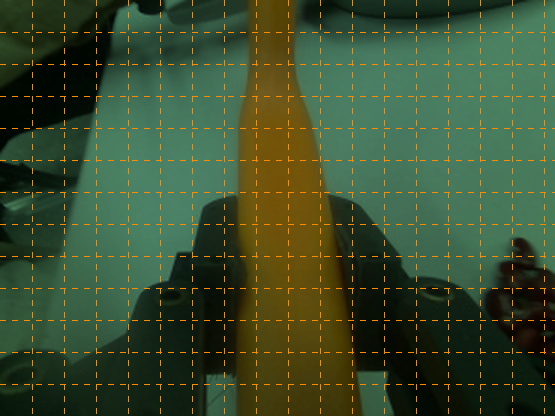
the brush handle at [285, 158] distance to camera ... 3.6 in
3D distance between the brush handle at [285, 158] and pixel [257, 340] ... 1.5 in
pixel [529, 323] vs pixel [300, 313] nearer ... pixel [300, 313]
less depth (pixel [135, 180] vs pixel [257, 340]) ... pixel [257, 340]
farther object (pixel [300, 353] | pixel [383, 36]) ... pixel [383, 36]
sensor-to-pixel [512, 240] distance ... 6.1 in
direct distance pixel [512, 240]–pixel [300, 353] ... 4.5 in
